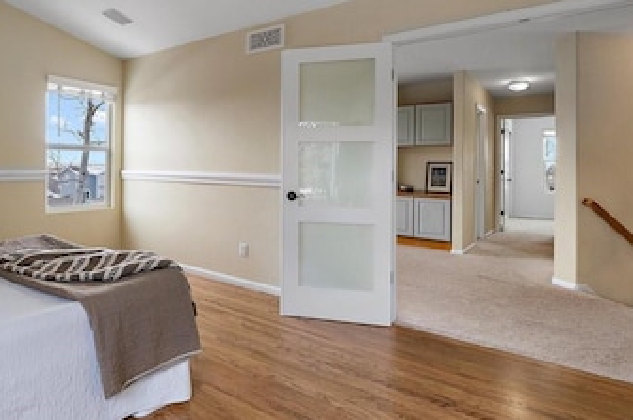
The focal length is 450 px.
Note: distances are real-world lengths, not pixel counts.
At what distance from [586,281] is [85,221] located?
4.76 metres

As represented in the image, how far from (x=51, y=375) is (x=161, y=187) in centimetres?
304

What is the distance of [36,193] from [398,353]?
3349mm

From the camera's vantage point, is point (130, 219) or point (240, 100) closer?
point (240, 100)

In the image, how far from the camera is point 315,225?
3.50 m

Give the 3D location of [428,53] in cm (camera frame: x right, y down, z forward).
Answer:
(114, -177, 526)

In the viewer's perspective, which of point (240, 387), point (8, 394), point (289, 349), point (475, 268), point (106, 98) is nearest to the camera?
point (8, 394)

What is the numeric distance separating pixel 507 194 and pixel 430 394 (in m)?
8.27

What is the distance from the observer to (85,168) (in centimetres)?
434

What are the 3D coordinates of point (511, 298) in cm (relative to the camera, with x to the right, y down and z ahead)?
(151, 69, 440)

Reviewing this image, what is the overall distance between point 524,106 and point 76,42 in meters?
7.03

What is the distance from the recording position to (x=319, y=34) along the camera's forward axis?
343cm

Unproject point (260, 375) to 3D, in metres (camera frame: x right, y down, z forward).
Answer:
(-0.34, 0.86, 2.47)

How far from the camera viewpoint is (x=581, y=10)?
2.80 meters

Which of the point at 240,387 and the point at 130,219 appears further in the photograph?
the point at 130,219

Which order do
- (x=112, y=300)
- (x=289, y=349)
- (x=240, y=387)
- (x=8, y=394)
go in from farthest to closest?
1. (x=289, y=349)
2. (x=240, y=387)
3. (x=112, y=300)
4. (x=8, y=394)

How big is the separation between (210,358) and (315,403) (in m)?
0.67

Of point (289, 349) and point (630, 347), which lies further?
point (630, 347)

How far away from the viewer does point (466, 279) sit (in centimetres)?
502

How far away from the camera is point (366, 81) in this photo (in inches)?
130

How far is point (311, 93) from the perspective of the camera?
339cm

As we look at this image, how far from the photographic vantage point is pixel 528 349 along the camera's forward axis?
127 inches

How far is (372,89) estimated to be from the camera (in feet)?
10.8
